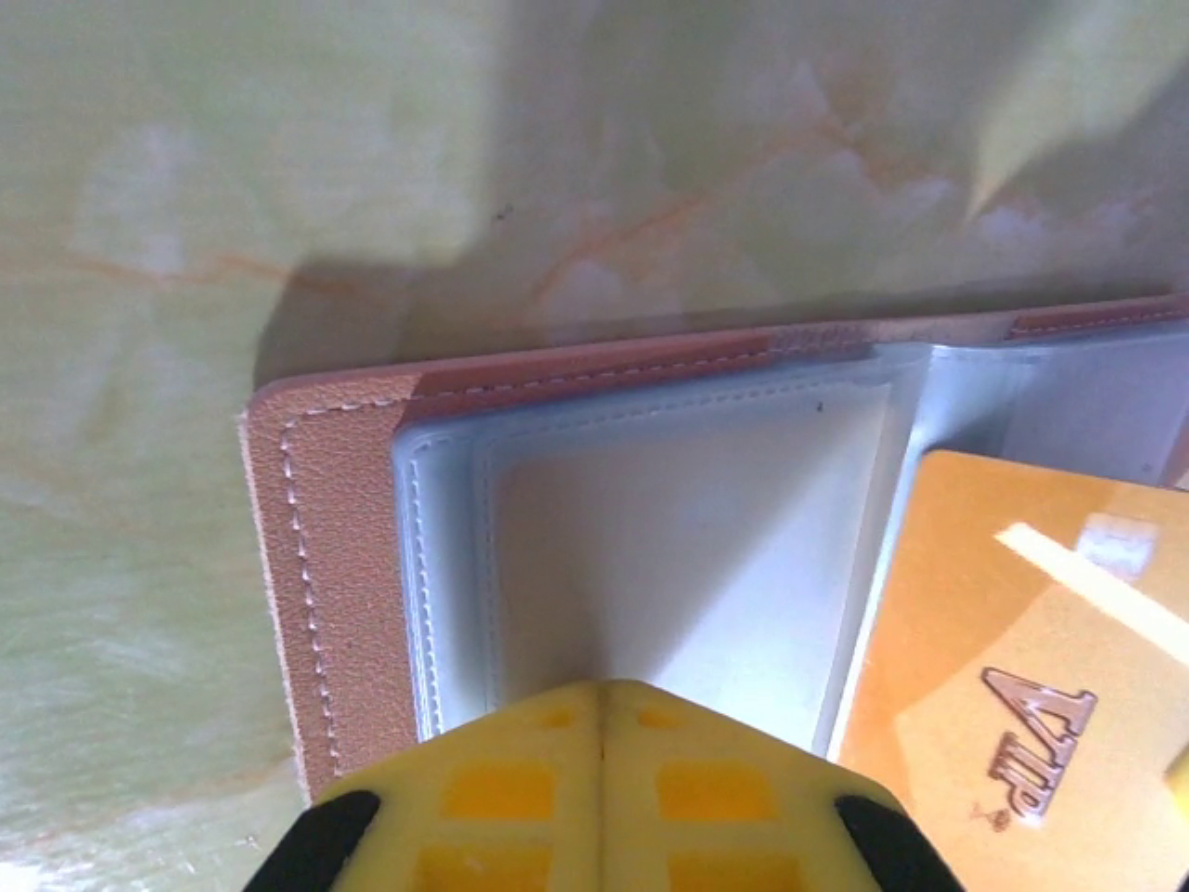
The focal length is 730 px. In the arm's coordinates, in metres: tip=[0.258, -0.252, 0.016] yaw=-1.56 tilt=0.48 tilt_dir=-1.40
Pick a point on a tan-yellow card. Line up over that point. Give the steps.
Tan-yellow card: pixel (1013, 651)
Going straight down, the gripper lands at: (602, 673)
Gap right in the picture: about 0.064 m
Gap up in the picture: about -0.010 m (as if seen from straight overhead; perspective puts the point's pixel above the landing spot)
Picture right, in the arm's axes = (cos(yaw), sin(yaw)) = (cos(-1.56), sin(-1.56)) = (0.011, -1.000)
Picture up, in the arm's axes = (-sin(yaw), cos(yaw)) = (1.000, 0.011)
Move = gap right * picture right + gap up * picture up = 0.064 * (0.011, -1.000) + (-0.010) * (1.000, 0.011) = (-0.009, -0.064) m
Target = tip + move = (0.258, -0.252) + (-0.009, -0.064) = (0.249, -0.316) m
Length of the move = sqrt((-0.009)^2 + (-0.064)^2) = 0.065 m
Lined up already (within 0.02 m)? 0.065 >= 0.02, so no
